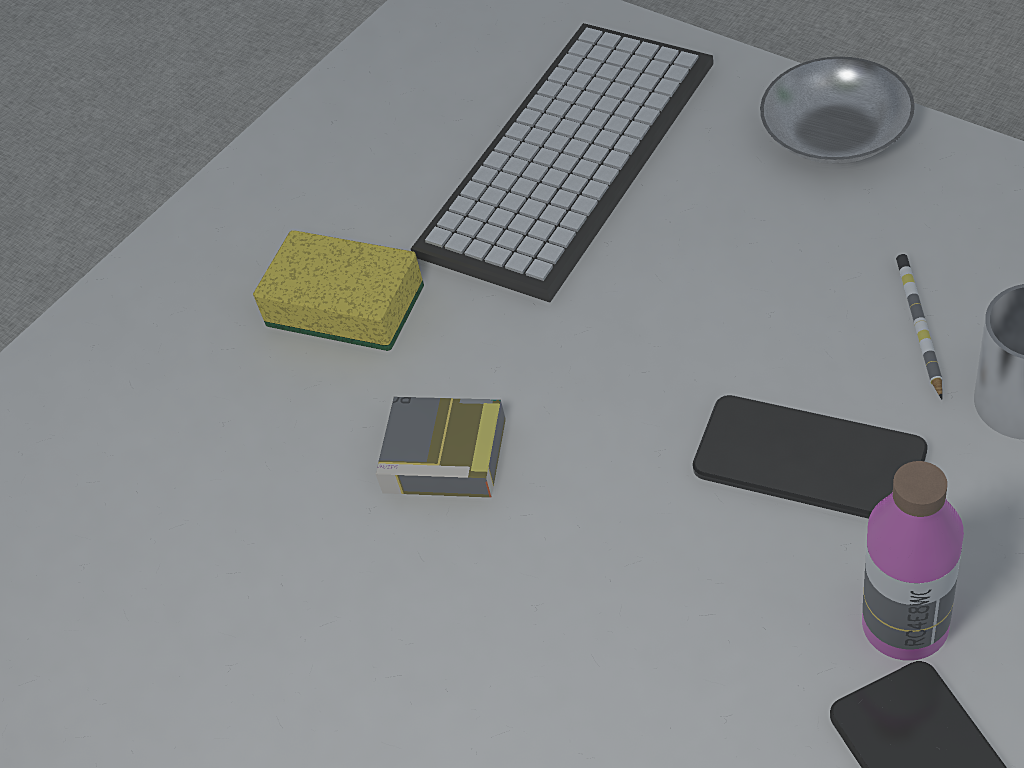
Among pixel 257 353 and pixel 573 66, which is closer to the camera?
pixel 257 353

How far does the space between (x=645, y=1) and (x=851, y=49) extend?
1.138 ft

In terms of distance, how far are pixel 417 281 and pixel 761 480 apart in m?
0.331

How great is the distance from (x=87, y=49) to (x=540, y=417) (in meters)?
1.740

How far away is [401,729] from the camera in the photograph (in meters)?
1.023

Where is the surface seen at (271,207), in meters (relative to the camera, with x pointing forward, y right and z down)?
(1.348, -0.208, -0.152)

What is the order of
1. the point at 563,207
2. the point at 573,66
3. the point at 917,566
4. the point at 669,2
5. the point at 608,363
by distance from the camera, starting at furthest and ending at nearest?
1. the point at 669,2
2. the point at 573,66
3. the point at 563,207
4. the point at 608,363
5. the point at 917,566

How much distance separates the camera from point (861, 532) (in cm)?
106.5

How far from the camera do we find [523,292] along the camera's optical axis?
124.0 centimetres

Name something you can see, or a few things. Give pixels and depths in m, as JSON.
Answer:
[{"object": "box", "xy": [441, 447], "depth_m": 1.128}, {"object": "bowl", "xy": [837, 109], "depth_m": 1.317}]

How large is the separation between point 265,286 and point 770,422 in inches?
16.16

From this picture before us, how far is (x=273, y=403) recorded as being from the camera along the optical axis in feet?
3.974

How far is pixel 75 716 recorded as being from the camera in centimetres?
106.4

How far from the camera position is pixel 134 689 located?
1.071 m

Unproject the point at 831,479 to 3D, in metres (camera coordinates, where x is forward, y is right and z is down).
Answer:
(1.085, 0.222, 0.066)

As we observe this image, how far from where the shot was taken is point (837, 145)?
129.1 centimetres

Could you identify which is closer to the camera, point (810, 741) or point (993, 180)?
point (810, 741)

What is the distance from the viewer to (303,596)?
109.8cm
